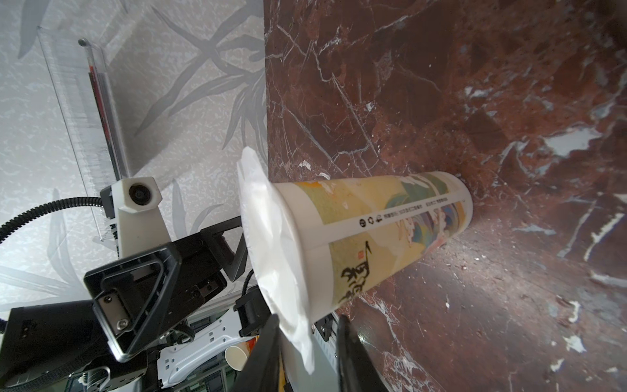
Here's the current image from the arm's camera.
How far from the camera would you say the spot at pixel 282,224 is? Approximately 10.6 centimeters
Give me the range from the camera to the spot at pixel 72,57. Approximately 42.8 centimeters
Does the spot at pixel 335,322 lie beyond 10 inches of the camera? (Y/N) Y
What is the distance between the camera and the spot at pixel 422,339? Approximately 25.4 centimeters
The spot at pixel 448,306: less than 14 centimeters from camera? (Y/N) N
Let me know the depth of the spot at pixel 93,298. Approximately 16.1 centimeters
